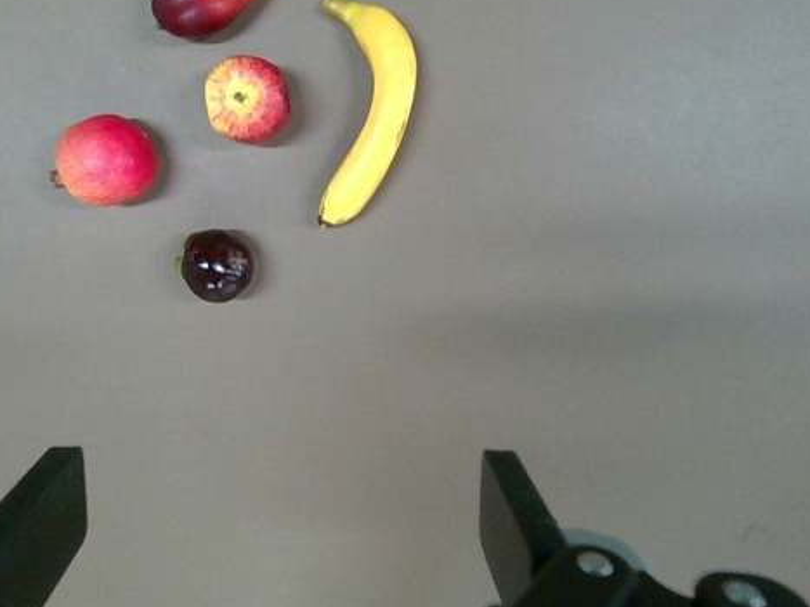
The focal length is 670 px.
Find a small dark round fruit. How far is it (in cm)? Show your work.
Location: (217, 262)
Endpoints: (189, 237), (241, 290)
Span in the image = √((241 - 189)² + (290 - 237)²) = 74 px
Physical span ≈ 6.1 cm
Depth = focal length × physical span / span in the image = 670 × 6.1 / 74 = 55.2 cm
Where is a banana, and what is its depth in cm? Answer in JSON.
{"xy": [385, 45], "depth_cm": 53.7}
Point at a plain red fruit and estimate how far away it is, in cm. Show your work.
Location: (104, 153)
Endpoints: (56, 160), (156, 160)
Span in the image = 156 - 56 = 100 px
Physical span ≈ 7.8 cm
Depth = focal length × physical span / span in the image = 670 × 7.8 / 100 = 52.3 cm
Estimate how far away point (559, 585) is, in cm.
9.9
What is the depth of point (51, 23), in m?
0.587
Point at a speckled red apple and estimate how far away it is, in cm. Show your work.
Location: (243, 89)
Endpoints: (248, 56), (248, 143)
Span in the image = 143 - 56 = 87 px
Physical span ≈ 6.6 cm
Depth = focal length × physical span / span in the image = 670 × 6.6 / 87 = 50.8 cm
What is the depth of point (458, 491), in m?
0.599
